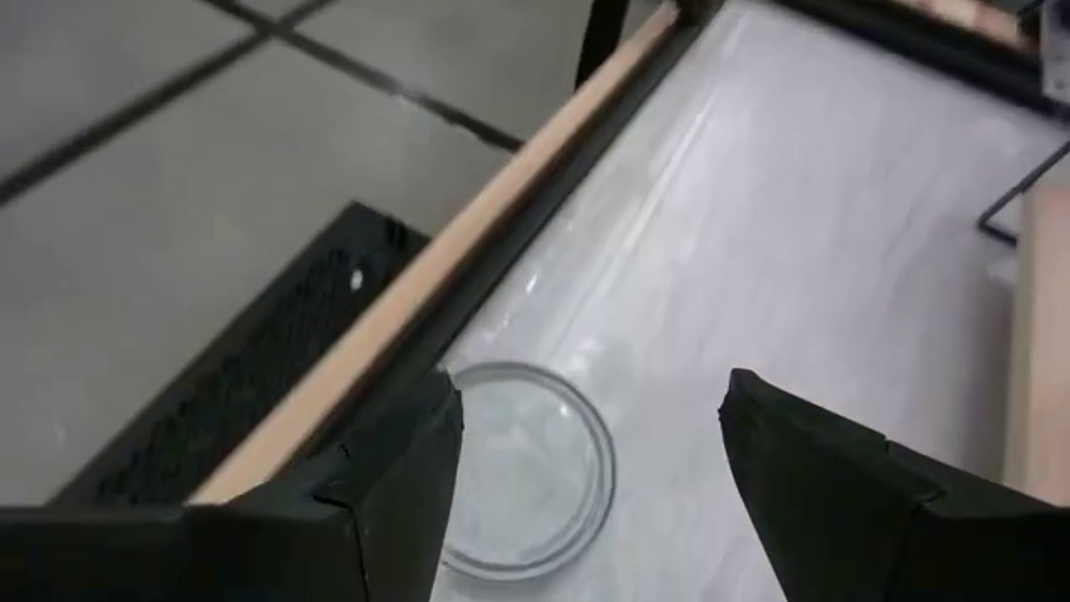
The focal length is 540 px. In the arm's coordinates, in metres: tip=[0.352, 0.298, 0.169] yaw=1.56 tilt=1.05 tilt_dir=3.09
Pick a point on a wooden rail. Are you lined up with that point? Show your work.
Wooden rail: pixel (485, 218)
Where the gripper would land if lowered straight down: (539, 581)
Offset right in the picture ≈ -0.033 m
Offset up in the picture ≈ 0.176 m
Picture right, in the arm's axes = (cos(yaw), sin(yaw)) = (cos(1.56), sin(1.56)) = (0.011, 1.000)
Picture up, in the arm's axes = (-sin(yaw), cos(yaw)) = (-1.000, 0.011)
Move = offset right × picture right + offset up × picture up = -0.033 × (0.011, 1.000) + 0.176 × (-1.000, 0.011) = (-0.176, -0.031) m
Goal = tip + move = (0.352, 0.298) + (-0.176, -0.031) = (0.176, 0.267) m
Length of the move = √((-0.176)² + (-0.031)²) = 0.179 m
Lined up (within 0.02 m)? 0.179 ≥ 0.02, so no
